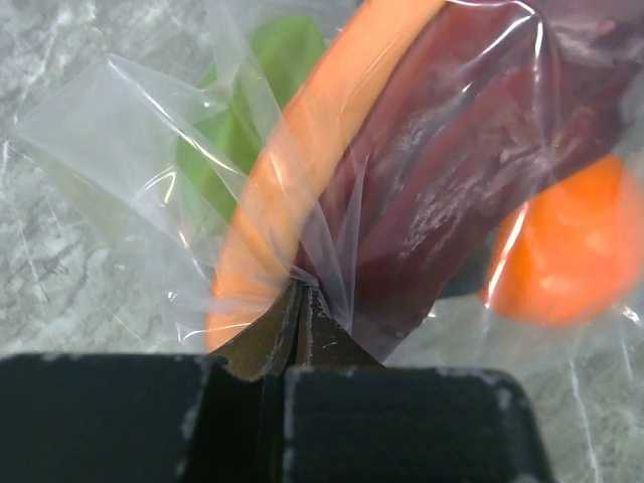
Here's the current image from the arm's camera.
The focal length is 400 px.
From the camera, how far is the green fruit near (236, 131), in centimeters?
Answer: 19.3 cm
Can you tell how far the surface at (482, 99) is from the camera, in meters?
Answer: 0.172 m
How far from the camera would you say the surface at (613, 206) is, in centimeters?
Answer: 16.3 cm
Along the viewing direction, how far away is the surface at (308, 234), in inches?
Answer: 6.6 in
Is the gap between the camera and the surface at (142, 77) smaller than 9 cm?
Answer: No
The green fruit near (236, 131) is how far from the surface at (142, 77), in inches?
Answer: 2.3 in
